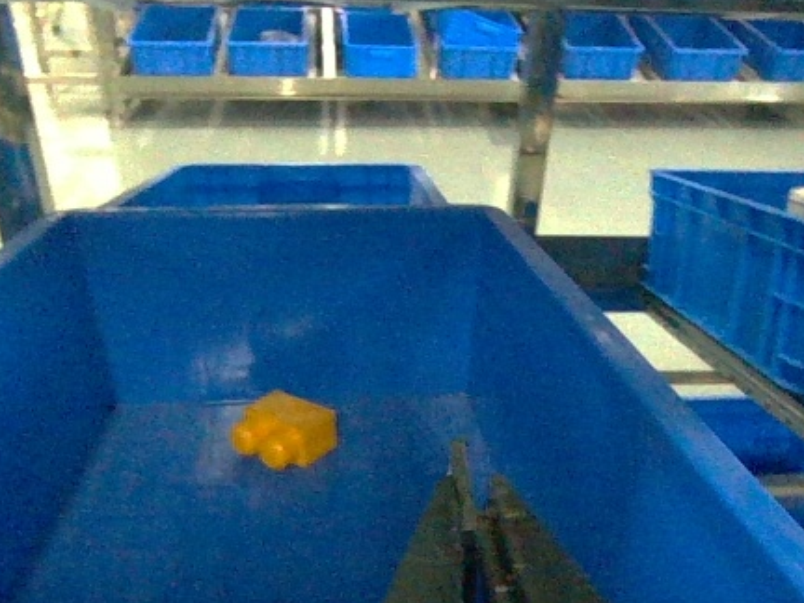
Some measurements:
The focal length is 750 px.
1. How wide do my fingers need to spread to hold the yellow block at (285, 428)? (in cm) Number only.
7.2
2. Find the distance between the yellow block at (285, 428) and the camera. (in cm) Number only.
55.8
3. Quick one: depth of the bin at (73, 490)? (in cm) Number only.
53.0
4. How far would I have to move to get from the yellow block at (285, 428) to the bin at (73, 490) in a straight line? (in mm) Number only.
154
